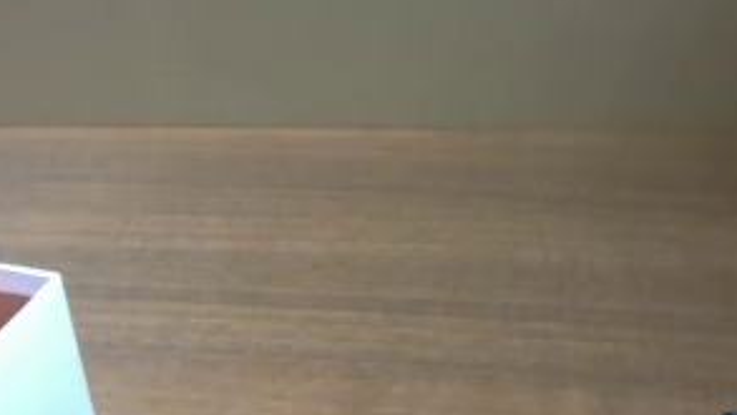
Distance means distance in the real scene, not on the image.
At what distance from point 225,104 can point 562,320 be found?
33.5cm

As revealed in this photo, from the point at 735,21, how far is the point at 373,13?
0.26 meters

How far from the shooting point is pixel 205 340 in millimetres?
416

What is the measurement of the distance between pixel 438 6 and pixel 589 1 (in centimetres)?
10.8

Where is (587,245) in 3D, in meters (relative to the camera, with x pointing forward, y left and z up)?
(0.484, -0.128, -0.021)

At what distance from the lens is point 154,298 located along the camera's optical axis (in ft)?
1.47

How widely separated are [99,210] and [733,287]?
1.262 ft

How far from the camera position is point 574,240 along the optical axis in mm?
490

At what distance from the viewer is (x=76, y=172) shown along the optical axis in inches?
22.96

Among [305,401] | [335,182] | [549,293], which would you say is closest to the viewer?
[305,401]

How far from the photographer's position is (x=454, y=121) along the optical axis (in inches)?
25.04

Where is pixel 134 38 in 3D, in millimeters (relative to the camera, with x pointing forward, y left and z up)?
(619, 181, 131)

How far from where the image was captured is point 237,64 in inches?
24.59

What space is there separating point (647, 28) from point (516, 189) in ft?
0.54

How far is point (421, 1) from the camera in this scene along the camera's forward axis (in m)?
0.59

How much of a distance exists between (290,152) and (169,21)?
138 mm

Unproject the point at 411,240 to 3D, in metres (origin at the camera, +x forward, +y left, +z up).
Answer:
(0.494, -0.025, -0.019)

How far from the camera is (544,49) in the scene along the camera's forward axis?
1.976ft

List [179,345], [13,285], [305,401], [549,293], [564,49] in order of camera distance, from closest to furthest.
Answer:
[13,285] < [305,401] < [179,345] < [549,293] < [564,49]

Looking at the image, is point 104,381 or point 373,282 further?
point 373,282

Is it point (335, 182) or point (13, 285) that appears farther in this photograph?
point (335, 182)

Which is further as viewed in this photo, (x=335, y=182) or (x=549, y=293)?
(x=335, y=182)

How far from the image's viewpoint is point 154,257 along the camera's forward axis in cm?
48.3
